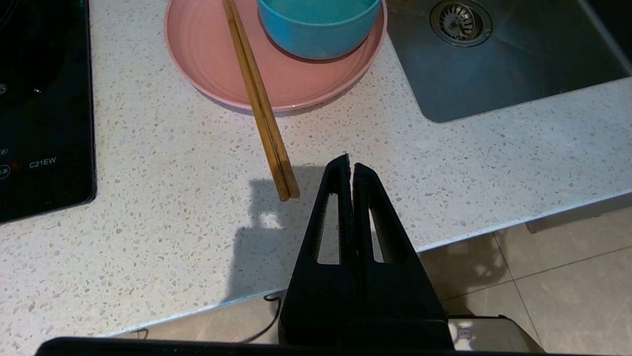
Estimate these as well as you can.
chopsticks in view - True
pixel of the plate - (208, 59)
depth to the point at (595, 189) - 10 in
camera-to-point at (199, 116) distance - 11 in
